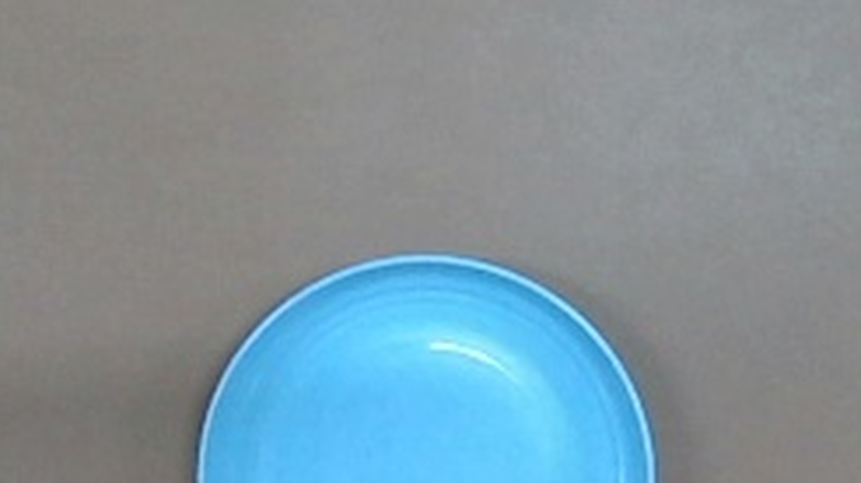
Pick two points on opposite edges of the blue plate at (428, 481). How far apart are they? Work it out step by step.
Physical span ≈ 19.9 cm
Edges: (197, 481), (656, 481)
Span in the image = 656 - 197 = 459 px
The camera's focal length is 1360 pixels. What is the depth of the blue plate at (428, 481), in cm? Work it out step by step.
Depth = focal length * physical span / span in the image = 1360 * 19.9 / 459 = 59.0 cm
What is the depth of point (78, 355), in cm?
60.7
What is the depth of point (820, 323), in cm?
59.7
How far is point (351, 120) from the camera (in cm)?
59.1
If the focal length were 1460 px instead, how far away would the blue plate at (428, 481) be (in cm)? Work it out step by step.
Depth = focal length * physical span / span in the image = 1460 * 19.9 / 459 = 63.3 cm
